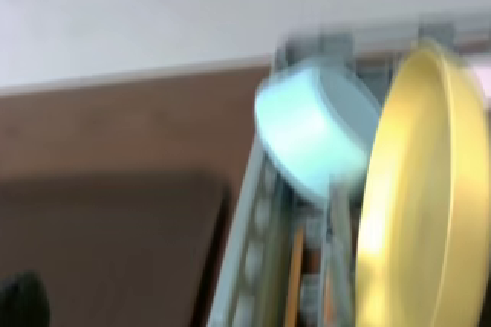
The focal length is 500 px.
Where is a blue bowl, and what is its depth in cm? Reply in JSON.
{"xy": [311, 123], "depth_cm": 34.1}
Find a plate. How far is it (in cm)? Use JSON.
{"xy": [418, 223], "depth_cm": 29.2}
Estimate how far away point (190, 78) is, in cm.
65.9
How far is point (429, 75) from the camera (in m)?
0.274
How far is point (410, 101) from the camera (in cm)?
30.7
